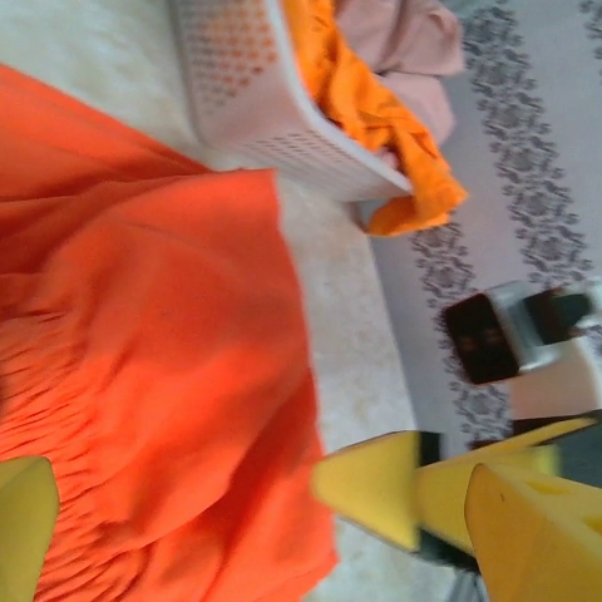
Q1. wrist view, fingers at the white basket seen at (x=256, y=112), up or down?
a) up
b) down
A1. a) up

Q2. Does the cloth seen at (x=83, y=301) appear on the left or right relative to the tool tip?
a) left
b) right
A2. a) left

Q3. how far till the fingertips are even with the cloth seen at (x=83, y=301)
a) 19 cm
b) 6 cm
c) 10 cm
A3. c) 10 cm

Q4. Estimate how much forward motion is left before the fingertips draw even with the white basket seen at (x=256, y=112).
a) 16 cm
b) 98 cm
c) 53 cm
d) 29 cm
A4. d) 29 cm

